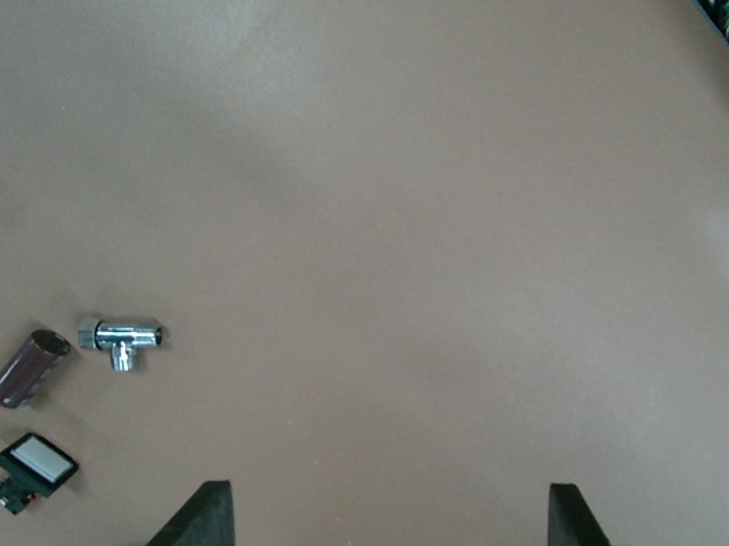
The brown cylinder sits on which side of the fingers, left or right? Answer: Left
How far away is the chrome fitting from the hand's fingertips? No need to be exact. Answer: Around 35 cm
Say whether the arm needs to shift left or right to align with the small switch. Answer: Left
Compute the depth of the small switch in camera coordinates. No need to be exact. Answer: Around 43 cm
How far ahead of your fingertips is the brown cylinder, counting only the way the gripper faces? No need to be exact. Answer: Around 25 cm
